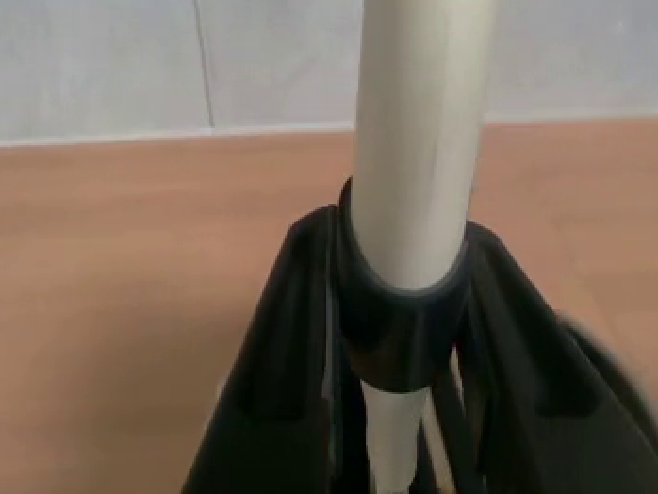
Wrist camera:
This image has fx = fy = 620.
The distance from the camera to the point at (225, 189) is 578 mm.
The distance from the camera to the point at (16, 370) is 421 mm.
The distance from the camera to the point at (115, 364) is 428 mm.
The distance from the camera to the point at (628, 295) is 506 mm.
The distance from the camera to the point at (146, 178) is 583 mm.
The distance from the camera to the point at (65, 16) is 583 mm.
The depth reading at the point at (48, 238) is 517 mm.
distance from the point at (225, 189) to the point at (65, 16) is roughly 220 mm
